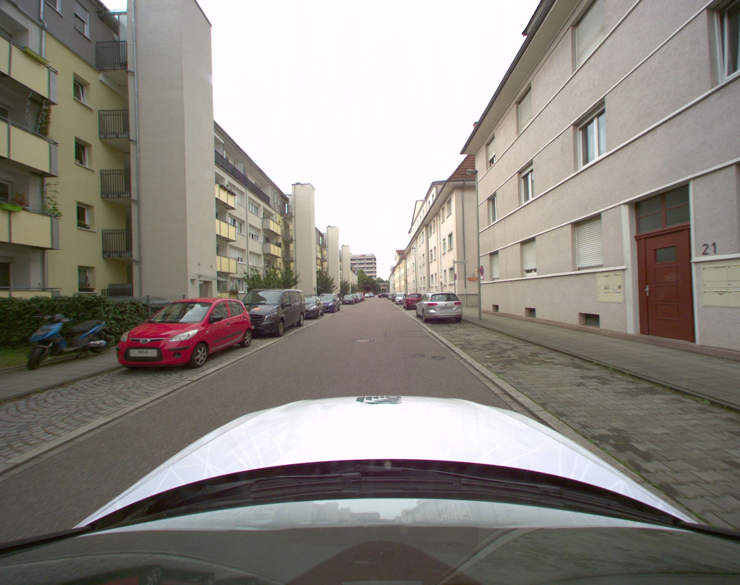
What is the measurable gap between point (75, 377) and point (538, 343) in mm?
10157

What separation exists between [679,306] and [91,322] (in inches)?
539

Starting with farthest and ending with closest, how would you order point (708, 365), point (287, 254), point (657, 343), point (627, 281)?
1. point (287, 254)
2. point (627, 281)
3. point (657, 343)
4. point (708, 365)

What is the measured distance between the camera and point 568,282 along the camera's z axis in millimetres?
9000

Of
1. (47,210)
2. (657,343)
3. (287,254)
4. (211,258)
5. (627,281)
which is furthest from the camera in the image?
(287,254)

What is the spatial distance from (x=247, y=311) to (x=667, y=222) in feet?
38.6

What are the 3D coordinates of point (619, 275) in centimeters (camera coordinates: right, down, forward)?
(624, -38, 708)

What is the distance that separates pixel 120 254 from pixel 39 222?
10.0 ft

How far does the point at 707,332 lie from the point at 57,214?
1941 cm

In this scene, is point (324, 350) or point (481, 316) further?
point (481, 316)

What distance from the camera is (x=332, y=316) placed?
62.8ft

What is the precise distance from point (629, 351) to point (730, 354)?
50.9 inches

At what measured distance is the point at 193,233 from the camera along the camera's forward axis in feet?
43.8

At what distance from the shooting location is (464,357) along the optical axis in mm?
6129

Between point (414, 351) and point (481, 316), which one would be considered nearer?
point (414, 351)

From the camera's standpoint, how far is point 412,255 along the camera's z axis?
1960 inches

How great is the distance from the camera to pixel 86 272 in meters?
12.6

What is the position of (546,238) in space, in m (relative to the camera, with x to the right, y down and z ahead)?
(6.25, -1.87, 10.12)

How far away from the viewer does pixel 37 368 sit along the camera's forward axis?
5.81 meters

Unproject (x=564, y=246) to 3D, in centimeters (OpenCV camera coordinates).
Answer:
(623, -144, 910)

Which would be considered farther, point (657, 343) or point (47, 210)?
point (47, 210)

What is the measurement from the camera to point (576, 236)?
874 cm

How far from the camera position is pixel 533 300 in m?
11.1
